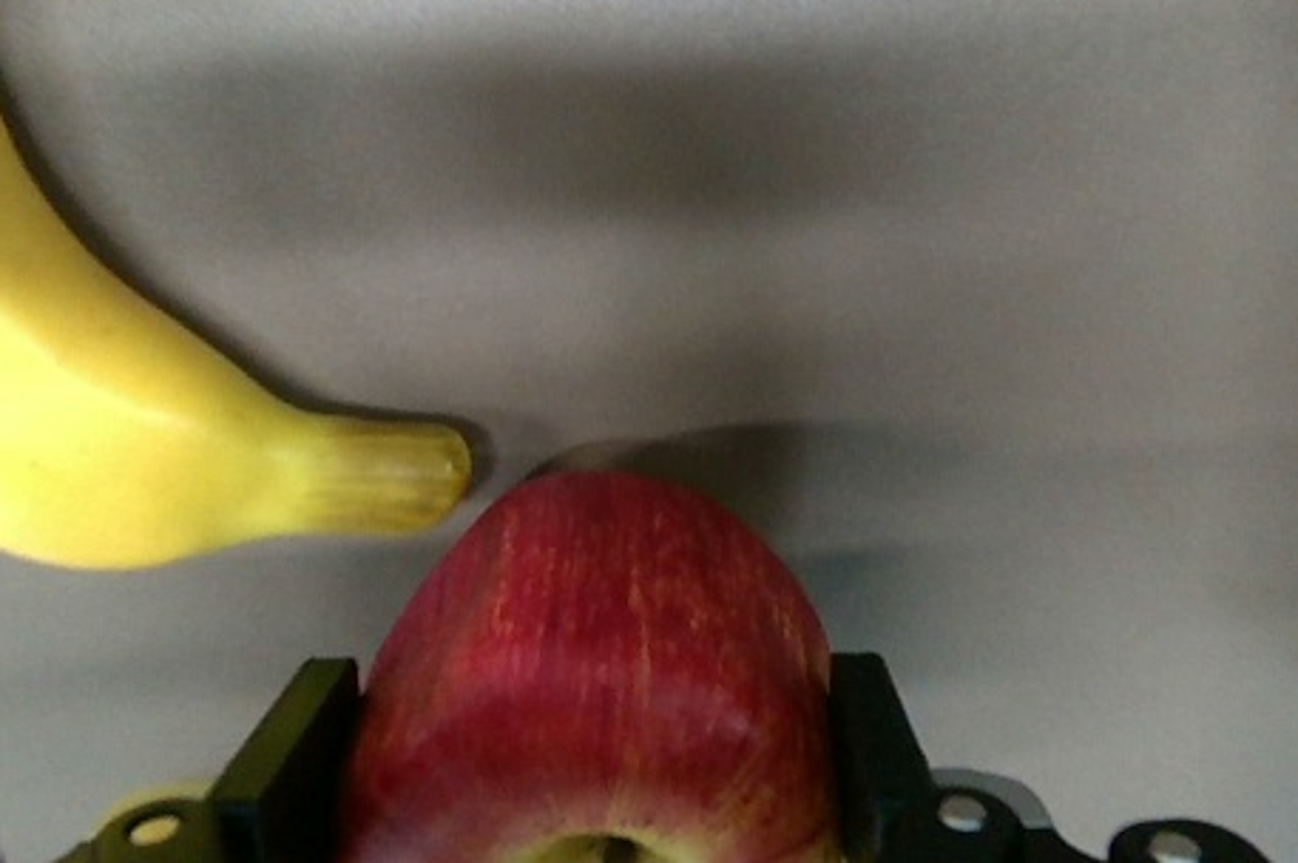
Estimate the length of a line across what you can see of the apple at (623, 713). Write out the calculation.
Physical span: about 5.8 cm
Edge pixels: (364, 713), (827, 713)
Apparent span = 827 - 364 = 463 px
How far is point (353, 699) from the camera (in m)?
0.156
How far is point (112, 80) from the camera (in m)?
0.158
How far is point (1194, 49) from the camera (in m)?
0.163
